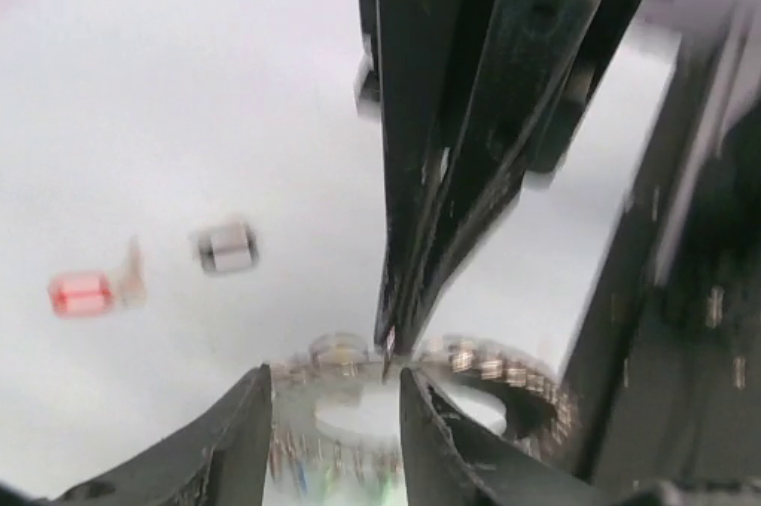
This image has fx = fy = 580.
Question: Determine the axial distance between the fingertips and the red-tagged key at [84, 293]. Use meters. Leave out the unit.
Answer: 0.231

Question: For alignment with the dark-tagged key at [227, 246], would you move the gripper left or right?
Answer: left

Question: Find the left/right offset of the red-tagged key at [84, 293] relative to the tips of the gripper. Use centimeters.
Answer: left by 20.5

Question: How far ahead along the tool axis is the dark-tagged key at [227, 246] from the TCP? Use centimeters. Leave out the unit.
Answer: 27.8

